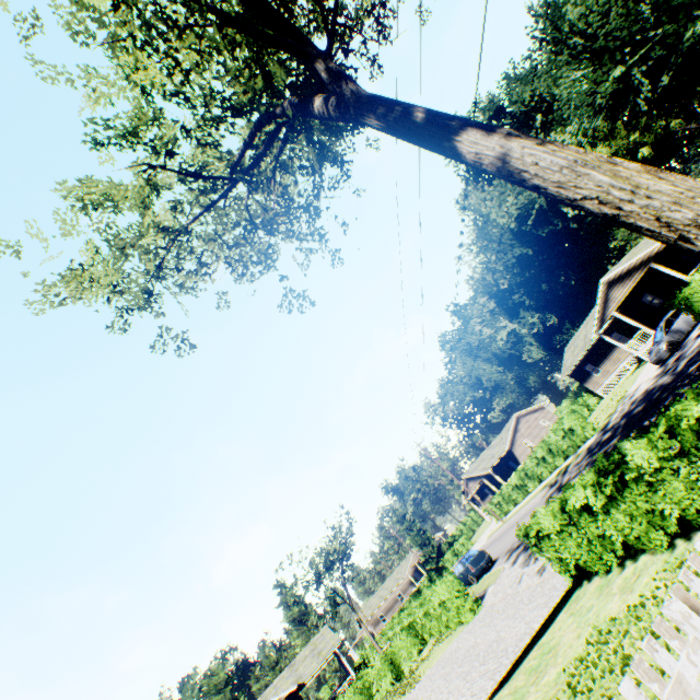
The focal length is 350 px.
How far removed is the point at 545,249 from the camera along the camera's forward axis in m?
48.8

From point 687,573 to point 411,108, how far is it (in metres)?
6.28

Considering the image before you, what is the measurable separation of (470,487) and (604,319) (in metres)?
29.9

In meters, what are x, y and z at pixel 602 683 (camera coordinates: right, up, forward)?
(4.22, -5.58, 5.86)

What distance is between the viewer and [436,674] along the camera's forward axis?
559 inches

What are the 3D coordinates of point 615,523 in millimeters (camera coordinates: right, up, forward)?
(5994, -3918, 7910)

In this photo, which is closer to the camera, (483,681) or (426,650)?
(483,681)

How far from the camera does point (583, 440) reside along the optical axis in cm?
2692

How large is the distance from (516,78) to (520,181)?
71.2 meters

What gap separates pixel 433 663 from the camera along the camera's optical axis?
16375 mm

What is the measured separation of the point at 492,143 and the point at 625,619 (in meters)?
8.60

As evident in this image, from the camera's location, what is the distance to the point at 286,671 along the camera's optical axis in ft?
116

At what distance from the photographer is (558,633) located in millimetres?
8602

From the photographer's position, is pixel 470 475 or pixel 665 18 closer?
pixel 665 18

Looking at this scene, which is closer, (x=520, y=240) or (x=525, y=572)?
(x=525, y=572)

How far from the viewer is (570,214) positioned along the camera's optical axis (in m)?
42.1

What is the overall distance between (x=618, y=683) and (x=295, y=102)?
12.9 m

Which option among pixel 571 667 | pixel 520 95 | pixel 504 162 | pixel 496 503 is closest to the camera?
pixel 504 162

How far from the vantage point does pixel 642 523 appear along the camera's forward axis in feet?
23.6

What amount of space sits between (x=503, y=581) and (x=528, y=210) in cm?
4273

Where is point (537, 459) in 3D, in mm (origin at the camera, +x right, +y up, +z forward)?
(17217, -10089, 32125)

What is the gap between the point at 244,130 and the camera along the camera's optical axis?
13.5 m

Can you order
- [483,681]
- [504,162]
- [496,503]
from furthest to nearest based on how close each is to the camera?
[496,503] > [483,681] > [504,162]
